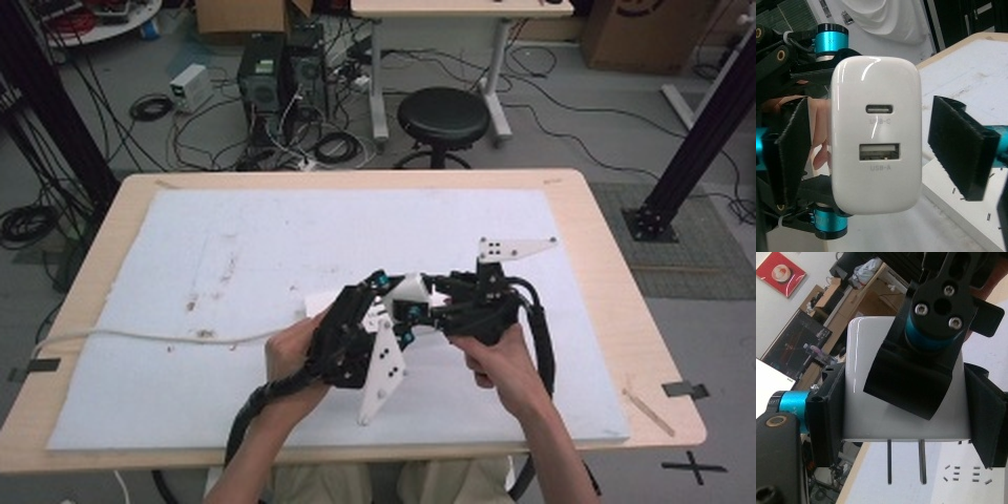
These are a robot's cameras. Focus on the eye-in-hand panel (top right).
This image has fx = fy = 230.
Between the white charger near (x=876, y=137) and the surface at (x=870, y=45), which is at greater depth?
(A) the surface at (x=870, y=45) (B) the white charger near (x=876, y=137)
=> A
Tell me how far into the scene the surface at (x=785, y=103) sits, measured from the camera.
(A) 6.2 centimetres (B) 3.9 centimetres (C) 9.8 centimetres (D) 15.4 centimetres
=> D
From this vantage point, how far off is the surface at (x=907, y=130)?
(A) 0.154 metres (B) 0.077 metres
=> B
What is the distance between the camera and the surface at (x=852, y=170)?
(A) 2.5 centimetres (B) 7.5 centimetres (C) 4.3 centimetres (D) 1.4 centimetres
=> B
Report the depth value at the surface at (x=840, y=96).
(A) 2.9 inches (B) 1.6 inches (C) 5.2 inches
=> A
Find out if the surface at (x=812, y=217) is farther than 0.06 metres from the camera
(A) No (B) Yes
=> B
